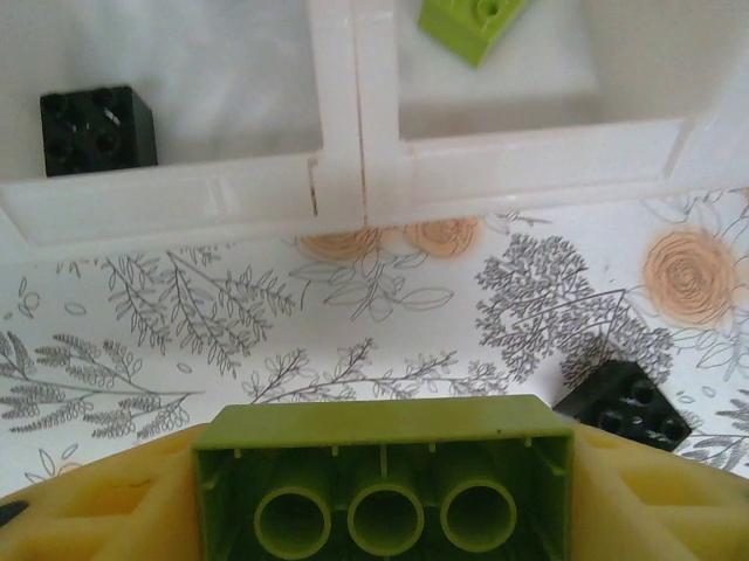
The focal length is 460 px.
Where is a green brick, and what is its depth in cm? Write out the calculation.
Position in the image: (435, 479)
Endpoints: (197, 478), (570, 478)
Apparent span = 570 − 197 = 373 px
Real span ≈ 6.9 cm
Distance from the camera = focal length × real span ÷ apparent span = 460 × 6.9 ÷ 373 = 8.5 cm
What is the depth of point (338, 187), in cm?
14.1
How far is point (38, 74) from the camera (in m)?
0.16
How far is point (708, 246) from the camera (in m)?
0.19
